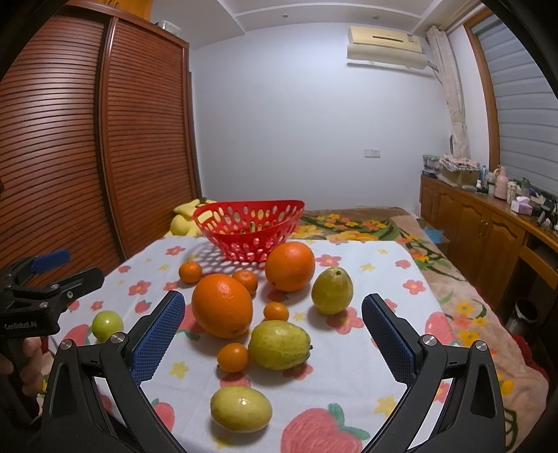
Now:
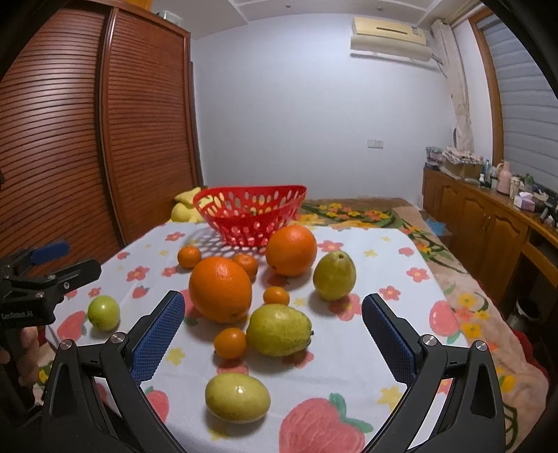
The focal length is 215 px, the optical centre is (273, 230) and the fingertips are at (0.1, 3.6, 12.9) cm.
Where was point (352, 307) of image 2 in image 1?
[349, 321]
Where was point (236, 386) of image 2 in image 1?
[239, 399]
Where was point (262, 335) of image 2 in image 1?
[263, 350]
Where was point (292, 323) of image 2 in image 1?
[292, 338]
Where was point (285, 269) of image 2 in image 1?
[284, 285]
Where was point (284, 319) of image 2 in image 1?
[283, 335]
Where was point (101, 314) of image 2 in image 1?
[105, 329]
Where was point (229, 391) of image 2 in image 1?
[233, 403]
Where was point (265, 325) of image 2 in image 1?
[266, 341]
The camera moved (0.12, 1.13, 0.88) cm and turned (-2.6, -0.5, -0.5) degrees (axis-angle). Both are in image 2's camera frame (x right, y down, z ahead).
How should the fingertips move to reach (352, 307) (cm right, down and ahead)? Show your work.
In image 1: (349, 321)
Lens distortion: too large to triangulate
Depth by eye ≈ 26.3 cm
Right of the camera ≈ 10.6 cm
Down from the camera ≈ 10.3 cm
Offset = (right, down, depth) - fingertips = (10.6, 10.3, 26.3) - (0.1, 3.6, 12.9) = (10.5, 6.7, 13.4) cm
Would closing now pinch that exact spot? no
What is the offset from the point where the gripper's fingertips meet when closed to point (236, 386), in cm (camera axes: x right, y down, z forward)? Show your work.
In image 1: (239, 399)
Lens distortion: too large to triangulate
Depth by eye ≈ 13.3 cm
Right of the camera ≈ -2.9 cm
Down from the camera ≈ 12.1 cm
Offset = (right, down, depth) - fingertips = (-2.9, 12.1, 13.3) - (0.1, 3.6, 12.9) = (-3.0, 8.5, 0.4) cm
Would closing now pinch that exact spot? no
